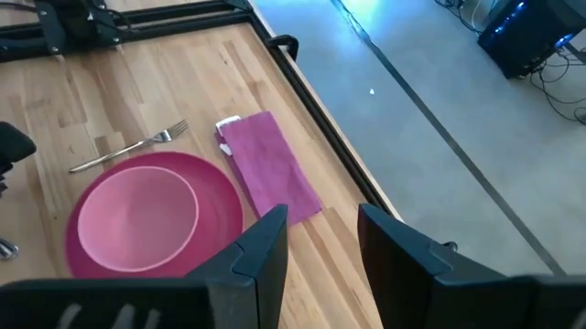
[request] Is the napkin at (276, 184) leftward or rightward of the gripper? Answer in JSON.
[reply] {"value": "left"}
[request] how much further forward from the jaw tips to the napkin at (276, 184)
Use mm. Answer in JSON.
[reply] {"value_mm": 413}
